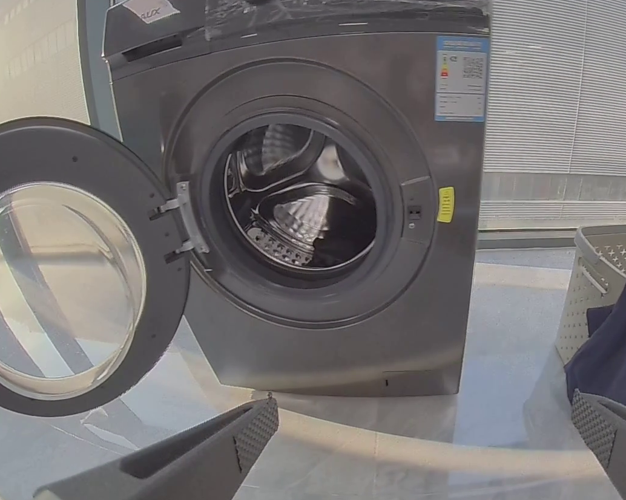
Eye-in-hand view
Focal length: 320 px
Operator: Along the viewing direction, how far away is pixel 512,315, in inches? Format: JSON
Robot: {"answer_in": 31.8}
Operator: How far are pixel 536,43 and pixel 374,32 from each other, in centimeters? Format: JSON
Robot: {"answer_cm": 97.9}
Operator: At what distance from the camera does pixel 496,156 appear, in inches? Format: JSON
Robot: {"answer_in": 41.5}
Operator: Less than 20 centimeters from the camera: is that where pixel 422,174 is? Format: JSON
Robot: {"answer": false}
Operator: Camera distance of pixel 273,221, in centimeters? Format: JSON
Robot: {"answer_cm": 78.7}
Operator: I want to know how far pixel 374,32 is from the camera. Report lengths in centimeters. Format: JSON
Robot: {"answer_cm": 33.8}
